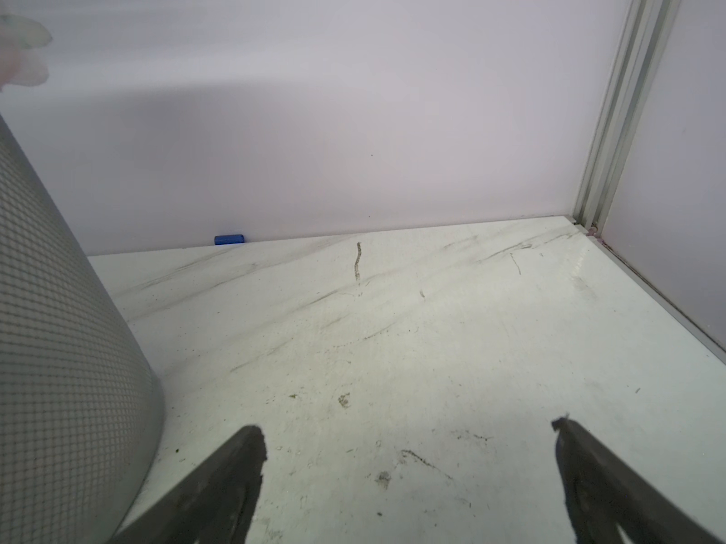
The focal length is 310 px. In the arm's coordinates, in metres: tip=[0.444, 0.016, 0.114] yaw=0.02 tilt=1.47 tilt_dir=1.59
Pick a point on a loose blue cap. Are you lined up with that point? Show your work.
Loose blue cap: at (228, 239)
Where the gripper would land if lowered straight down: below the picture
Offset right in the picture: about -0.241 m
Offset up in the picture: about 0.319 m
Picture right, in the arm's axes = (cos(yaw), sin(yaw)) = (cos(0.02), sin(0.02)) = (1.000, 0.020)
Picture up, in the arm's axes = (-sin(yaw), cos(yaw)) = (-0.020, 1.000)
Move = offset right * picture right + offset up * picture up = -0.241 * (1.000, 0.020) + 0.319 * (-0.020, 1.000) = (-0.247, 0.314) m
Target = tip + move = (0.444, 0.016) + (-0.247, 0.314) = (0.197, 0.330) m
Length of the move = sqrt((-0.247)^2 + 0.314^2) = 0.400 m
Lined up (within 0.02 m)? 0.400 >= 0.02, so no
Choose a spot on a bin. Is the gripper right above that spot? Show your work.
Bin: at (46, 330)
Where the gripper would land if lowered straight down: below the picture
Offset right in the picture: about -0.143 m
Offset up in the picture: about 0.040 m
Picture right, in the arm's axes = (cos(yaw), sin(yaw)) = (cos(0.02), sin(0.02)) = (1.000, 0.020)
Picture up, in the arm's axes = (-sin(yaw), cos(yaw)) = (-0.020, 1.000)
Move = offset right * picture right + offset up * picture up = -0.143 * (1.000, 0.020) + 0.040 * (-0.020, 1.000) = (-0.144, 0.037) m
Target = tip + move = (0.444, 0.016) + (-0.144, 0.037) = (0.300, 0.053) m
Length of the move = sqrt((-0.144)^2 + 0.037^2) = 0.149 m
Lined up (within 0.02 m)? 0.149 >= 0.02, so no
